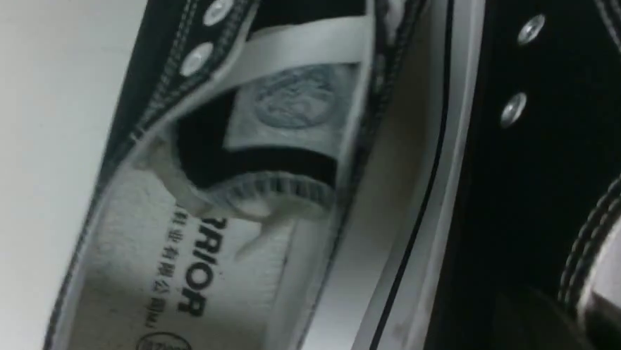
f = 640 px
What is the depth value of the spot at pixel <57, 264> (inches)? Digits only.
8.7

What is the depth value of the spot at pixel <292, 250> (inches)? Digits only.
8.4

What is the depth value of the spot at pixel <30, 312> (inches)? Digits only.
8.5

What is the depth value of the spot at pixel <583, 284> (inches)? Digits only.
4.1

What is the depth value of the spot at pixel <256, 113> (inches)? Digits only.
6.1

